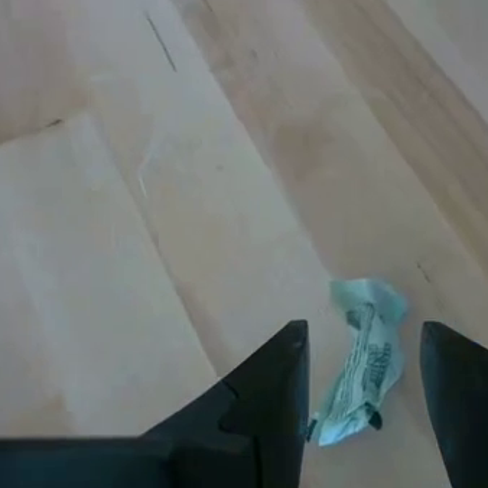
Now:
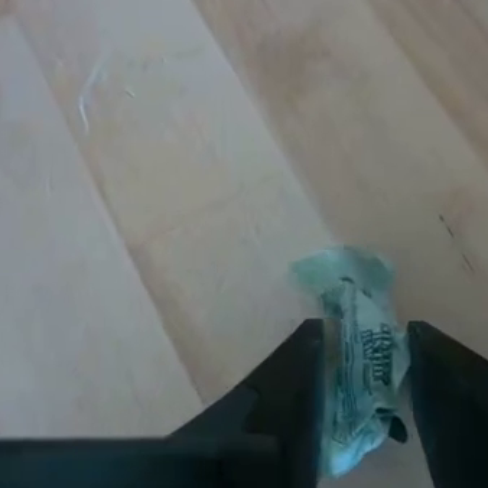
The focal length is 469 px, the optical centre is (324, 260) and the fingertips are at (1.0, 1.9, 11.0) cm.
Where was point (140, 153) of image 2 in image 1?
[186, 216]
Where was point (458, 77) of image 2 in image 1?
[433, 158]
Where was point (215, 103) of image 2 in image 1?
[243, 177]
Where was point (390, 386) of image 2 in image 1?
[379, 388]
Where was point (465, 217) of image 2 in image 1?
[438, 268]
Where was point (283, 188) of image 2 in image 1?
[295, 242]
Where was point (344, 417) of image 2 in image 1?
[339, 403]
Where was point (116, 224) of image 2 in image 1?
[167, 270]
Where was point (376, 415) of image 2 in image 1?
[363, 406]
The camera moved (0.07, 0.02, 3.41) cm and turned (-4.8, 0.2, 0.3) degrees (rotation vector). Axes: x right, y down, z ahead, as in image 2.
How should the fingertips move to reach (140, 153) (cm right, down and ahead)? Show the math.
Match in image 1: (186, 216)
Lens distortion: small
Without the rotation = (186, 216) rotated by (4.8, -0.2, -0.3) degrees = (182, 177)
Parallax in x = 182 − 140 = 42 px
Pixels from centre = 182 − 324 = -142 px
Depth = (focal length × move right − pixels from centre × move ahead) / parallax = (469 × 0.07 − (-142) × 3.41) / 42 = (32.83 − (-484.22)) / 42 = 517.05 / 42 = 12.3 cm
Right of the camera = (x − centre x) × depth / focal length = (140 − 324) × 12.3 / 469 = -4.8 cm
Down from the camera = (y − centre y) × depth / focal length = (153 − 260) × 12.3 / 469 = -2.8 cm
Offset = (right, down, depth) − fingertips = (-4.8, -2.8, 12.3) − (1.0, 1.9, 11.0) = (-5.8, -4.7, 1.3) cm
Would the fingertips close on that exact spot? no
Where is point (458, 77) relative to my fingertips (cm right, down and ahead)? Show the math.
Match in image 1: (433, 158)
Lens distortion: small
Without the rotation = (433, 158) rotated by (4.8, -0.2, -0.3) degrees = (433, 116)
Parallax in y = 116 − 77 = 39 px
Pixels from centre = 116 − 260 = -144 px
Depth = (focal length × move down − pixels from centre × move ahead) / parallax = (469 × 0.02 − (-144) × 3.41) / 39 = (9.38 − (-491.04)) / 39 = 500.42 / 39 = 12.8 cm
Right of the camera = (x − centre x) × depth / focal length = (458 − 324) × 12.8 / 469 = 3.7 cm
Down from the camera = (y − centre y) × depth / focal length = (77 − 260) × 12.8 / 469 = -5.0 cm
Offset = (right, down, depth) − fingertips = (3.7, -5.0, 12.8) − (1.0, 1.9, 11.0) = (2.7, -6.9, 1.8) cm
Would the fingertips close on that exact spot? no
